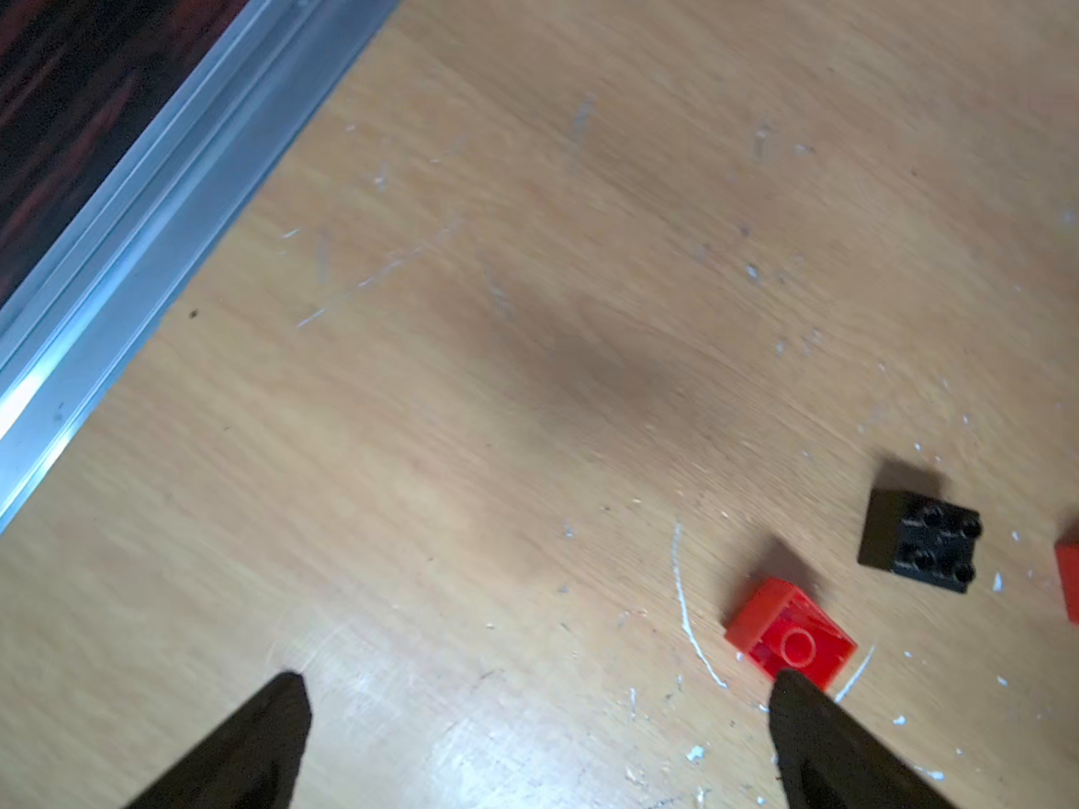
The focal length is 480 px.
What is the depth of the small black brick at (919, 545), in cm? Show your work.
Physical size ≈ 3.1 cm
Endpoints: (910, 578), (934, 497)
Size in pixels = sqrt((934 - 910)^2 + (578 - 497)^2) = 84 px
Distance from the camera = focal length * physical size / size in pixels = 480 * 3.1 / 84 = 17.7 cm
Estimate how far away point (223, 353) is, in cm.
20.6
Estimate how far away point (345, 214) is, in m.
0.213
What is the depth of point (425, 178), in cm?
21.6
